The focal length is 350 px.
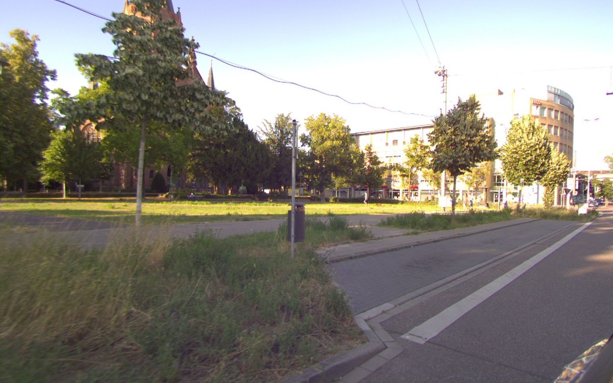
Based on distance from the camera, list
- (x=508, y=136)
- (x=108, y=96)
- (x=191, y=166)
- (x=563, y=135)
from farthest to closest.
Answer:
(x=563, y=135) → (x=191, y=166) → (x=508, y=136) → (x=108, y=96)

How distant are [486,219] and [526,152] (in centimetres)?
1117

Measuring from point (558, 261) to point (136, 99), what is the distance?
9836 mm

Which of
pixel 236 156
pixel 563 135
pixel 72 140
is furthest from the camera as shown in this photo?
pixel 563 135

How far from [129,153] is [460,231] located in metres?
32.7

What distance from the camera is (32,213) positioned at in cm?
1606

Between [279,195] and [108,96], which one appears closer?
[108,96]

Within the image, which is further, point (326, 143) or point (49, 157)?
point (326, 143)

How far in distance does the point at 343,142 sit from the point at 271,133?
40.0 ft

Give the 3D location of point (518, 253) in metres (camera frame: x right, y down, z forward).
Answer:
(5.79, 1.65, 9.74)

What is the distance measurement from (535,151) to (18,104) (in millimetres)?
42876

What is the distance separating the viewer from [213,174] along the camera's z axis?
153 ft

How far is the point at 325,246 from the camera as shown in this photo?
28.7ft

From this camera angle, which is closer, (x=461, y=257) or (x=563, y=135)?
(x=461, y=257)

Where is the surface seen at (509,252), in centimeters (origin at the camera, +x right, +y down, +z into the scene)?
(565, 162, 989)

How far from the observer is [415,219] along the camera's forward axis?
14.7 meters

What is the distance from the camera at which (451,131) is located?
18.8m

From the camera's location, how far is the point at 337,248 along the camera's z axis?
27.7ft

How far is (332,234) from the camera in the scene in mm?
10379

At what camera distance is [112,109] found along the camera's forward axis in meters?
6.35

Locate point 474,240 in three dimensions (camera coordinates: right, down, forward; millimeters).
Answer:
(5700, 1591, 12057)

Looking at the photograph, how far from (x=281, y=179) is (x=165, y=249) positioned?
4906cm

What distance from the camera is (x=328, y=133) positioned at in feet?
186
